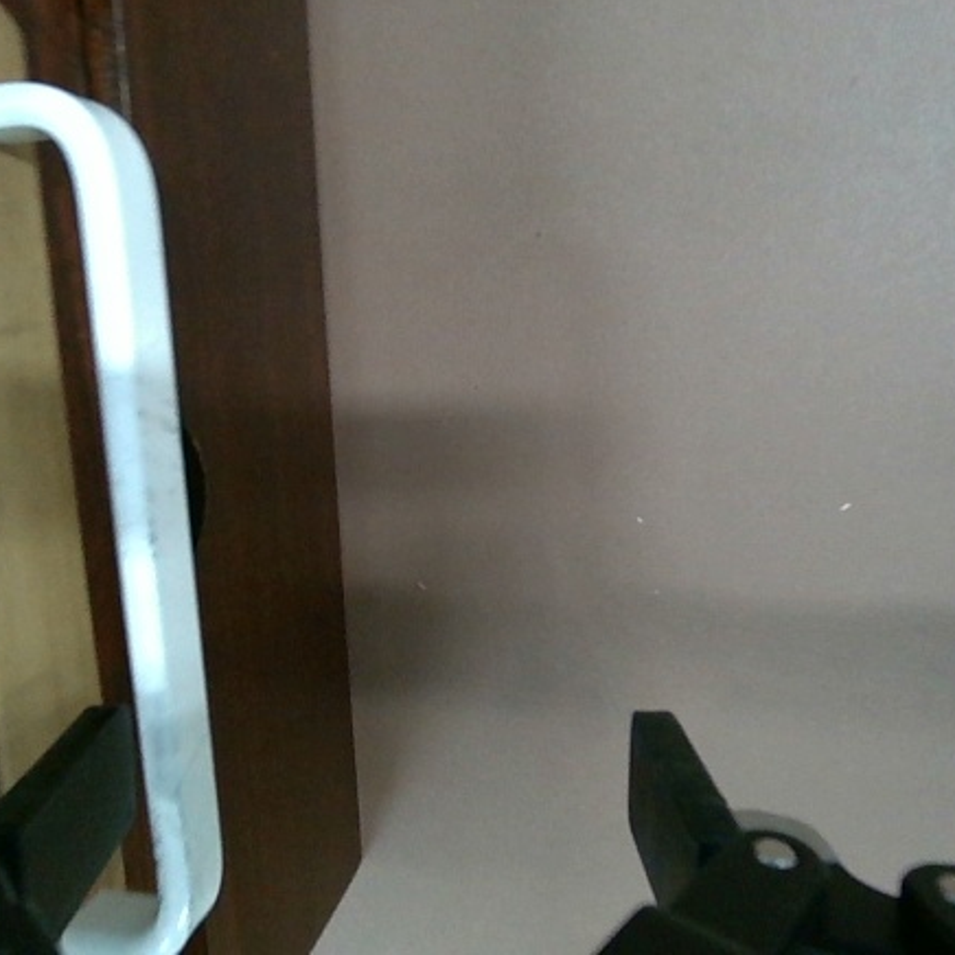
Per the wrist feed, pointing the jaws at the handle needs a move up.
